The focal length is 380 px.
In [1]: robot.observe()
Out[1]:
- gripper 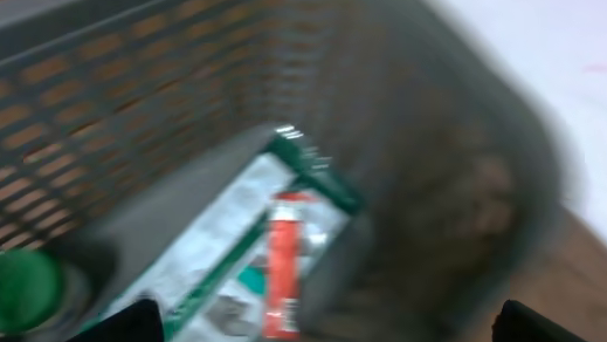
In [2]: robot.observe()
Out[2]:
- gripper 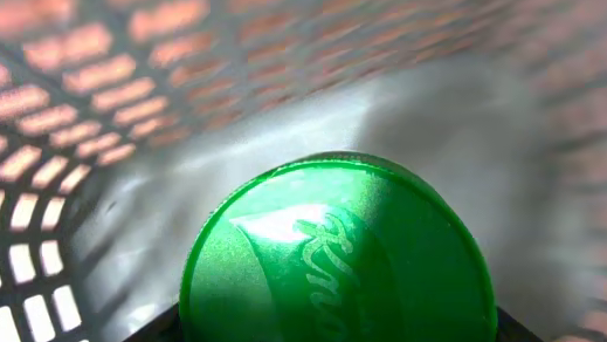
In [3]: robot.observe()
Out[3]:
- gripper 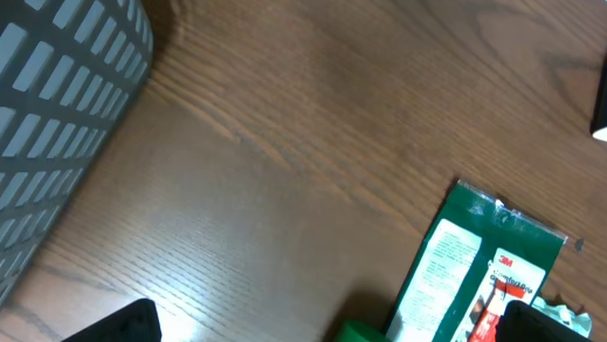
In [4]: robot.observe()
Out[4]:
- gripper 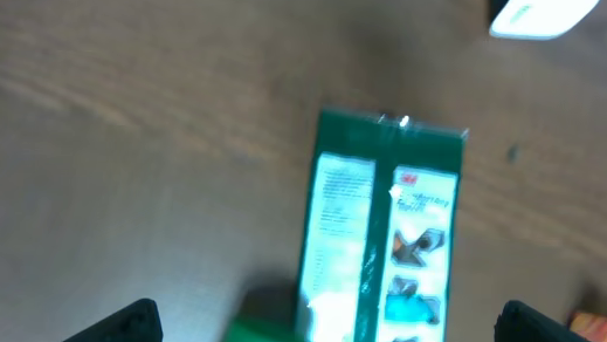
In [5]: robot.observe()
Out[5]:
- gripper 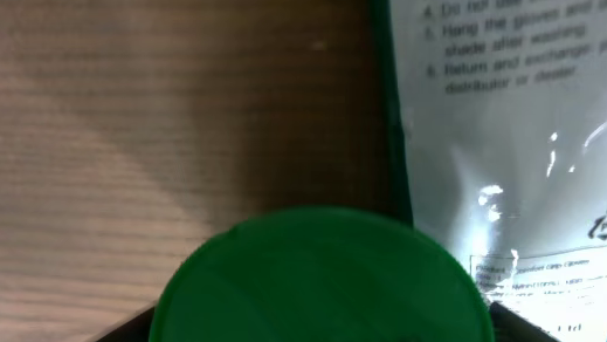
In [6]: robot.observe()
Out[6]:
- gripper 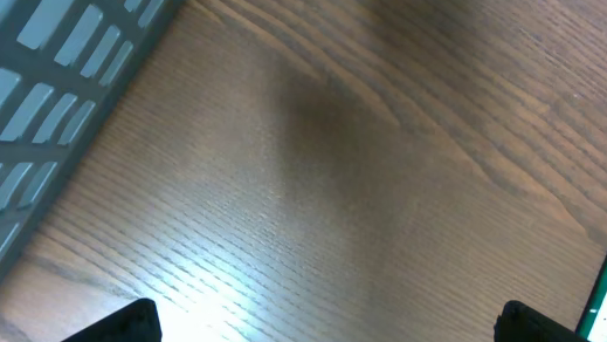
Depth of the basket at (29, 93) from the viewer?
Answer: around 14.8 cm
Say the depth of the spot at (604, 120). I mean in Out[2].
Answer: around 24.1 cm
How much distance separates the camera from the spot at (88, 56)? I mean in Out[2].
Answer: around 14.6 cm
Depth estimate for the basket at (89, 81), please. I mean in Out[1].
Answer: around 27.2 cm
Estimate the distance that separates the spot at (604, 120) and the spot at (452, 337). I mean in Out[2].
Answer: around 25.1 cm
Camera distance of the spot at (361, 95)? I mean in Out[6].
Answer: around 26.2 cm
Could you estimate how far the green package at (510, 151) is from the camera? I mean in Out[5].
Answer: around 7.8 cm
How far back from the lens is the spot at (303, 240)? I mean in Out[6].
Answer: around 25.5 cm
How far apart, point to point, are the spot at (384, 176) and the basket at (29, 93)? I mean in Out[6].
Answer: around 19.6 cm
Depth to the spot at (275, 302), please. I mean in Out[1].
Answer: around 38.8 cm
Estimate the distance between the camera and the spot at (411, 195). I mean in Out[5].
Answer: around 8.8 cm
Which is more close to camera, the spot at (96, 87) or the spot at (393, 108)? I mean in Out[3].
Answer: the spot at (96, 87)
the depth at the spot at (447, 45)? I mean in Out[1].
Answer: around 26.6 cm
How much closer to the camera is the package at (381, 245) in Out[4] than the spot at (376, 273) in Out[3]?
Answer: 6.8 cm
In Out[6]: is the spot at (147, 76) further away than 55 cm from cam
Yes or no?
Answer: no
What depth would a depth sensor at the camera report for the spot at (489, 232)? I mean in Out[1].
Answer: around 26.7 cm
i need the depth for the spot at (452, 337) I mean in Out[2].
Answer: around 7.0 cm
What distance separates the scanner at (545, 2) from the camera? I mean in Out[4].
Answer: around 33.9 cm
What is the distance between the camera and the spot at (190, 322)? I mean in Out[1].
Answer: around 37.5 cm
